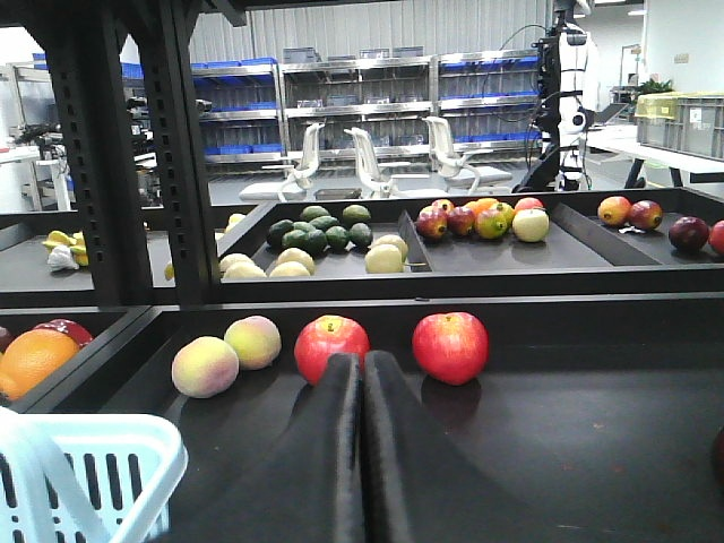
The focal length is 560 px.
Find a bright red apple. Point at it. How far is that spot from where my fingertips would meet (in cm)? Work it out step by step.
Where the fingertips would meet: at (358, 394), depth: about 12.0 cm
Bright red apple: at (332, 344), depth: about 70.0 cm
Ahead = object depth - fingertip depth = 70.0 - 12.0 = 58.0 cm
Right of the fingertips: about -3.3 cm
Down from the fingertips: about 8.3 cm
Straight-line distance = sqrt(ahead^2 + right^2 + down^2) = sqrt(58.0^2 + (-3.3)^2 + 8.3^2) = 58.7 cm
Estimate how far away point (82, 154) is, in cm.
83.4
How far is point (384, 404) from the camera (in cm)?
9.3
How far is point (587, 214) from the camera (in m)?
1.556
